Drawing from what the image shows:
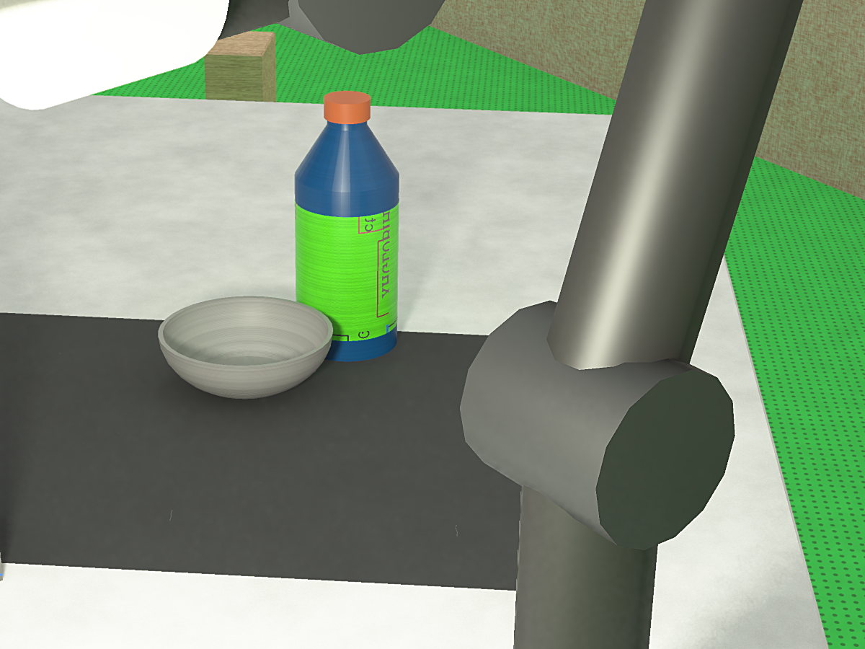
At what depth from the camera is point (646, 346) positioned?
1.941ft

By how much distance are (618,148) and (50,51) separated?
0.683 feet

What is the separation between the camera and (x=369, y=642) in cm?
83.8

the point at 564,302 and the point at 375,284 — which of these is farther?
the point at 375,284

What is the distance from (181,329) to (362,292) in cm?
12.0

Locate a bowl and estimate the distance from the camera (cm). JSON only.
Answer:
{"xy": [246, 344], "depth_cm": 113.0}

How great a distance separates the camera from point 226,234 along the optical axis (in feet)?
4.390

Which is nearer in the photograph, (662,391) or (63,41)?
(63,41)

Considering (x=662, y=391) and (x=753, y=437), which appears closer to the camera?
(x=662, y=391)

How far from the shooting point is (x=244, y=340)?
1131 mm

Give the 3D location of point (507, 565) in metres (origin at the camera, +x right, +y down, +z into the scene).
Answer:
(0.040, 0.128, 0.904)

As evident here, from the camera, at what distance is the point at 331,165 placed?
3.560ft

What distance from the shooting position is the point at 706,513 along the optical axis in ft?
3.150

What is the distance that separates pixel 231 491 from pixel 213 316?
0.189 meters

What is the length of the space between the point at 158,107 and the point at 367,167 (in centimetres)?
60.7

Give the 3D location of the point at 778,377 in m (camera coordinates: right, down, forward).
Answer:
(0.600, 0.092, 2.953)

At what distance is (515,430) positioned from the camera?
0.608m

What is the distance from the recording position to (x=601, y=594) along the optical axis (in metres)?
0.624
